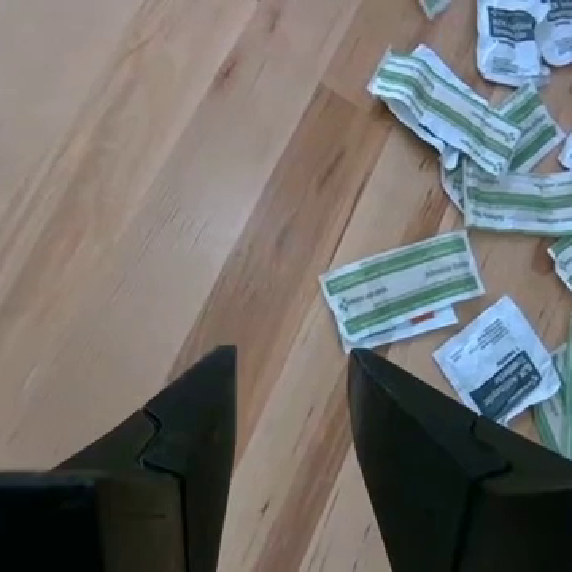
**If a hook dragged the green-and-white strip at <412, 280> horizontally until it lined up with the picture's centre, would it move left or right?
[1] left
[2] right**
[1]

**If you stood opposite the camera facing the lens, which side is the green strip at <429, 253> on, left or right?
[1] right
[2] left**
[2]

